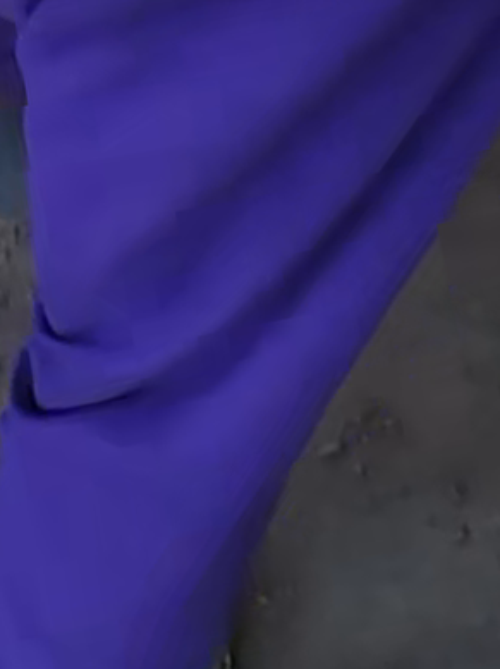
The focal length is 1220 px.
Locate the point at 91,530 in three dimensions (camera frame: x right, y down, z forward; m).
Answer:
(-0.043, 0.052, 0.332)

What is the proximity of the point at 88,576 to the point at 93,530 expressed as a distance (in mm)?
15

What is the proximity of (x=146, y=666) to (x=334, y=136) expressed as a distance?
184 mm

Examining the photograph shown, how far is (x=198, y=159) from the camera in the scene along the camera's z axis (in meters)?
0.224

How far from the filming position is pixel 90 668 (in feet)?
1.150

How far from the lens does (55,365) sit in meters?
0.326

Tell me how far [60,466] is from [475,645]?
2.940 ft

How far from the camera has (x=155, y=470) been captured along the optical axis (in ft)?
1.005

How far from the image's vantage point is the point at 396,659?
115.1 centimetres

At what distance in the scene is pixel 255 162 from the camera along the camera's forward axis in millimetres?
218

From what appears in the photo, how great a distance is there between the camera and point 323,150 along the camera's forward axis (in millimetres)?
213

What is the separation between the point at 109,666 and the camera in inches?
13.57

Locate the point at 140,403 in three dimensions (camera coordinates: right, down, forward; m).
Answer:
(-0.027, 0.017, 0.306)

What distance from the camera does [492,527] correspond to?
121.0cm

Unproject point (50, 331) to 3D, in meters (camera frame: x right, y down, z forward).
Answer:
(-0.052, -0.001, 0.321)
